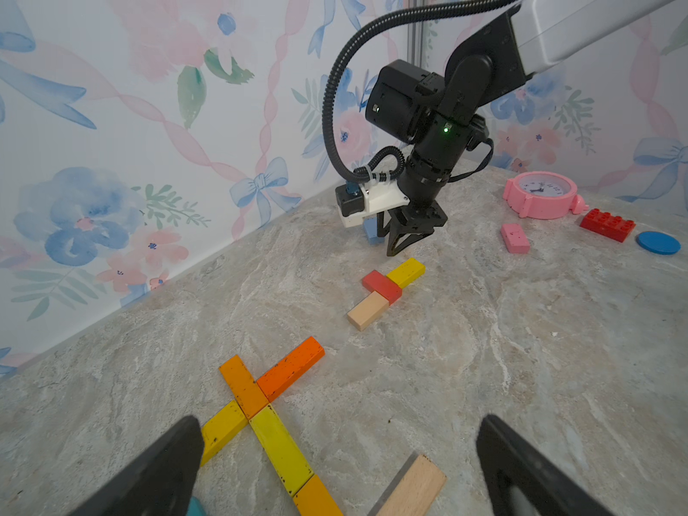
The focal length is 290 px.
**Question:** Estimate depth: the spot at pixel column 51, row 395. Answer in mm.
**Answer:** 395 mm.

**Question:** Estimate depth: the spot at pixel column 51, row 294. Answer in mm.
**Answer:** 455 mm.

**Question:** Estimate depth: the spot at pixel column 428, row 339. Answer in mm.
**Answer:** 391 mm.

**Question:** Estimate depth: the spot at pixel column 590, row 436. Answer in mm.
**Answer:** 292 mm.

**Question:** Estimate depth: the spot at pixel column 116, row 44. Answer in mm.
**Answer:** 403 mm.

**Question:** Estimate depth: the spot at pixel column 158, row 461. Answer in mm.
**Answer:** 72 mm.

